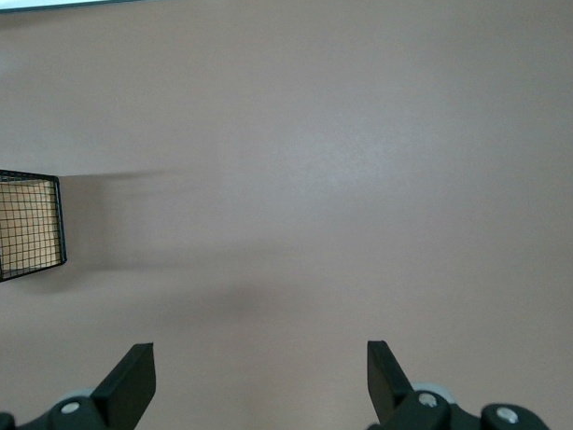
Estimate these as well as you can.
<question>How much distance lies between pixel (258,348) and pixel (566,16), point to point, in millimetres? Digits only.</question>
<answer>784</answer>
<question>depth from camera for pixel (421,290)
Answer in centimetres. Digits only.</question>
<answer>64.5</answer>
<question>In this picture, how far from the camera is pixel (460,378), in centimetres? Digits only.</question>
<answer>65.2</answer>
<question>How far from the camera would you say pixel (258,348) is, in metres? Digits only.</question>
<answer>0.656</answer>
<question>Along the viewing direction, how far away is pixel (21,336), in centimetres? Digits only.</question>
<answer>66.4</answer>
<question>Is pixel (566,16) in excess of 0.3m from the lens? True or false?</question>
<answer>true</answer>
